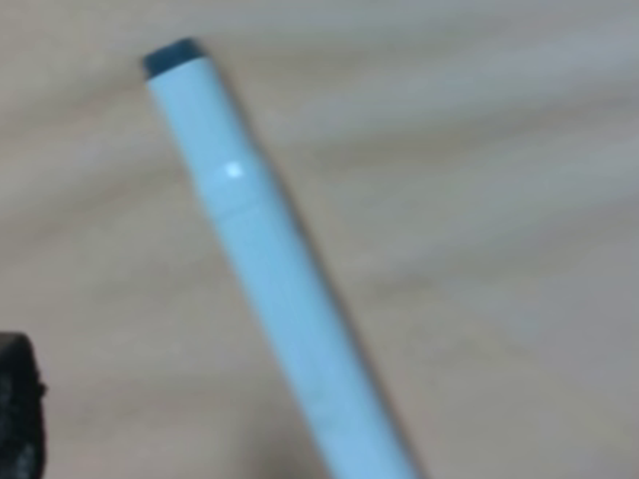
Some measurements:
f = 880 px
Distance from the claw tips to the pen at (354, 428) is estimated at 7.3 centimeters.
